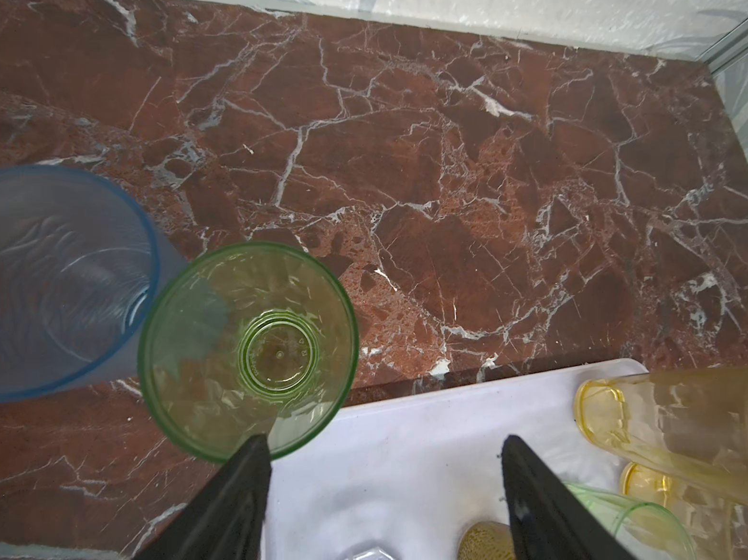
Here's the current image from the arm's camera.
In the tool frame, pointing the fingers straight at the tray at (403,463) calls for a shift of 13 mm right and 160 mm down.
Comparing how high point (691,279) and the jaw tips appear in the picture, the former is higher.
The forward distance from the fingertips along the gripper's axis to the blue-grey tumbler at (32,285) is 77 mm.
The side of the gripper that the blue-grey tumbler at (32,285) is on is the left.
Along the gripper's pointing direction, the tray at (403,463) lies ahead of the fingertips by 105 mm.
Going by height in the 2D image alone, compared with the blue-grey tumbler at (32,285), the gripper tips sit lower.
